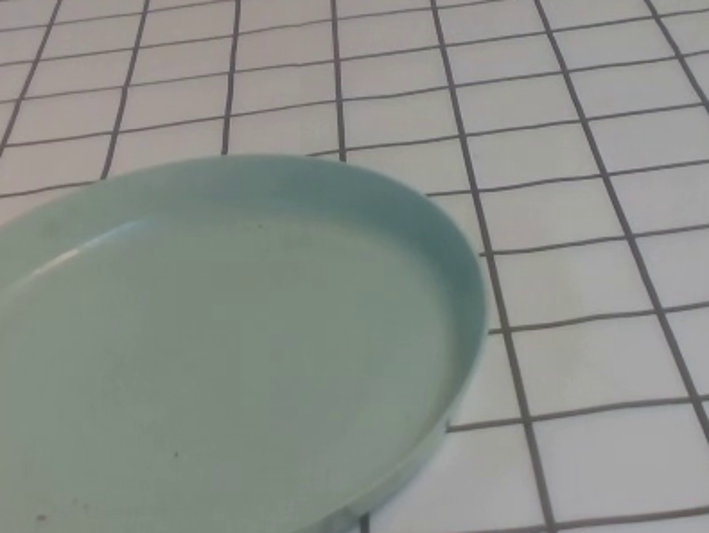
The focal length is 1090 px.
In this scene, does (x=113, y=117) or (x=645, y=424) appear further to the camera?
(x=113, y=117)

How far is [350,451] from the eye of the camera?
1.003 feet

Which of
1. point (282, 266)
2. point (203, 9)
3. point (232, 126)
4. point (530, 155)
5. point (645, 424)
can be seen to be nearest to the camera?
point (645, 424)

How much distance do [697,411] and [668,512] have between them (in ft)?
0.126

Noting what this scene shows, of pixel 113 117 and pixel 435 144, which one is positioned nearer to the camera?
pixel 435 144

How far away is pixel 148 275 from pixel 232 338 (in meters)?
0.051

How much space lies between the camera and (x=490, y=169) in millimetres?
419

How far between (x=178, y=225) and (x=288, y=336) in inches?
3.24

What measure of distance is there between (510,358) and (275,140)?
6.75 inches

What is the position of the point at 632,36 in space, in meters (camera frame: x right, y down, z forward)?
(0.124, -0.102, 0.490)

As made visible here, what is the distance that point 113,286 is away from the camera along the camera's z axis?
1.269 ft

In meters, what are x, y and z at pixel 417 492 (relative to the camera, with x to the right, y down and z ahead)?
(0.017, 0.062, 0.293)

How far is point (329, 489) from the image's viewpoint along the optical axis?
296 millimetres

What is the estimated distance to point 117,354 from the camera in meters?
0.357

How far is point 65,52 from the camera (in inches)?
22.07

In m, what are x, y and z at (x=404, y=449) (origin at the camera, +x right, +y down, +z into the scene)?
(0.014, 0.051, 0.302)

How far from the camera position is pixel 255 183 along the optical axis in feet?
1.352

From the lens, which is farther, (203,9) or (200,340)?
(203,9)

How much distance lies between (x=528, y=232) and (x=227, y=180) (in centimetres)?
11.5

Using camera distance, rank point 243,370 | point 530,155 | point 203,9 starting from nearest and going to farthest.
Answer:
1. point 243,370
2. point 530,155
3. point 203,9

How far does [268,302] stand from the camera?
367mm

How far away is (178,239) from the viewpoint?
0.404 meters

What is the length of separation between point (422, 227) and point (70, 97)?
8.69 inches
